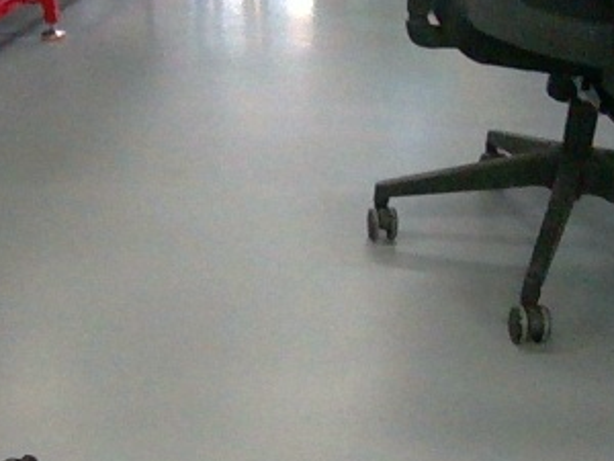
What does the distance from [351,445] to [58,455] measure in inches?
13.48

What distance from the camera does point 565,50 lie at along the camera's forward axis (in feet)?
3.51

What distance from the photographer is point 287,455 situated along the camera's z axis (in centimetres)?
93.6

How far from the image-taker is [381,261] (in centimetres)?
136.8

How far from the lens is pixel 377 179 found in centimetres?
169.2

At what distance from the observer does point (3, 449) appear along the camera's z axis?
935 mm

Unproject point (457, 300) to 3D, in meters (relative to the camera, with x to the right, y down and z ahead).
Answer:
(0.231, 0.109, 1.261)

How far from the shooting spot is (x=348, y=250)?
55.29 inches

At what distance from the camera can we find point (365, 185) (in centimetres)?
165.8

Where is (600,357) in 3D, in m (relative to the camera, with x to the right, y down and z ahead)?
(0.407, 0.177, 1.129)

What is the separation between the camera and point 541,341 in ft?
3.79

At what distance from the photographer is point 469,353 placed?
3.718ft

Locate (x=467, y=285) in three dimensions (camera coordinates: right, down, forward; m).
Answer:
(0.254, 0.090, 1.302)
